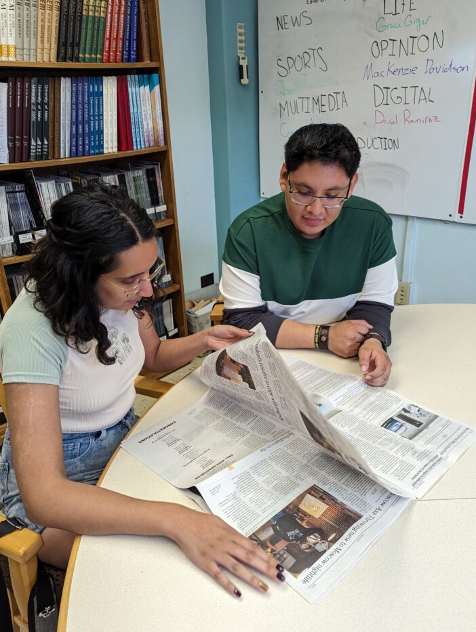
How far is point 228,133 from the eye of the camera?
107 inches

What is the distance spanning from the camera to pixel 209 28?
2.58m

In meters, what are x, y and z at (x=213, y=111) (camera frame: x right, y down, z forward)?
(-0.14, -1.20, 2.74)

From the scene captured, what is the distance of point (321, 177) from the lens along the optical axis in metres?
1.21

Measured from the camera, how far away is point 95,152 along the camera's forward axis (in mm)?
2103

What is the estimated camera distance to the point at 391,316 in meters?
1.45

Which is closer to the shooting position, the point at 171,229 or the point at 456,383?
the point at 456,383

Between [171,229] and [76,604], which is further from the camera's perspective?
[171,229]

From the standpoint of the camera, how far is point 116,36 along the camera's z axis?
2.01 metres

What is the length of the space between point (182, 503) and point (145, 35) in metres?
2.07

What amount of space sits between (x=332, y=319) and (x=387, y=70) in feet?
4.67

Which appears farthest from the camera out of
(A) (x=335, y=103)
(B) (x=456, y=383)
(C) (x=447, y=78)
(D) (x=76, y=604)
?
(A) (x=335, y=103)

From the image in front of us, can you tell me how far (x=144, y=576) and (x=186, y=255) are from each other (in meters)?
2.36

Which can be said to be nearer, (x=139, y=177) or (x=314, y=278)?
(x=314, y=278)

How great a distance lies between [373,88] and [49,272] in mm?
1989

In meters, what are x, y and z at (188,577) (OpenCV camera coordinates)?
(-0.07, 0.36, 0.67)

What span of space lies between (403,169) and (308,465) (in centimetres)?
187

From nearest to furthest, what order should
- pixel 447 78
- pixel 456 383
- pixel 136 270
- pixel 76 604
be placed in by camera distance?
1. pixel 76 604
2. pixel 136 270
3. pixel 456 383
4. pixel 447 78

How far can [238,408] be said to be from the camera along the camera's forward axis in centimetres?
102

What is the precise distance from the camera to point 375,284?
139 cm

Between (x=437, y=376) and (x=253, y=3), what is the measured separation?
2.41 meters

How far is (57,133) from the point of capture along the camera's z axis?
195cm

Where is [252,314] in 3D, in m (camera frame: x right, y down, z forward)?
(0.04, 0.00, 1.34)
